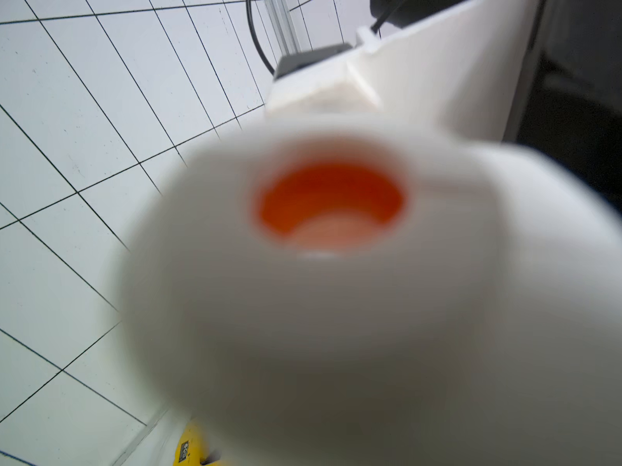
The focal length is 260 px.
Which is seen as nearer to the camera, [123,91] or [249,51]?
[123,91]

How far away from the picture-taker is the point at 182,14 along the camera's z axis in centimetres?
44.1

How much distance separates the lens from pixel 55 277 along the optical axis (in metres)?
0.35

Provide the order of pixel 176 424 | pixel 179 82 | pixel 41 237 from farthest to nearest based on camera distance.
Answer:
pixel 179 82, pixel 176 424, pixel 41 237

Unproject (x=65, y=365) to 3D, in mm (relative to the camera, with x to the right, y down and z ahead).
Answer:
(-292, 150, 357)

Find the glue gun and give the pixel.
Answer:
(325, 301)

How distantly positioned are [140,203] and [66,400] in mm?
242

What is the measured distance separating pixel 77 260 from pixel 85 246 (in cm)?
1.7

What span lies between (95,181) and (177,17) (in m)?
0.27

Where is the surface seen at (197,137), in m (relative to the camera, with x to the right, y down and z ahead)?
(-0.187, -0.152, 0.472)

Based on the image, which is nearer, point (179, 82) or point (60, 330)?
point (60, 330)

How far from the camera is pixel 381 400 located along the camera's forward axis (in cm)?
3.8

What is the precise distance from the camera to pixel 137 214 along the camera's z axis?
41.1 centimetres

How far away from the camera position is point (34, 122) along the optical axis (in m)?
0.33

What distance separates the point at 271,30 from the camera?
561mm

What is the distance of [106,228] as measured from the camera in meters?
0.38

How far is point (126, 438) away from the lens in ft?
1.32
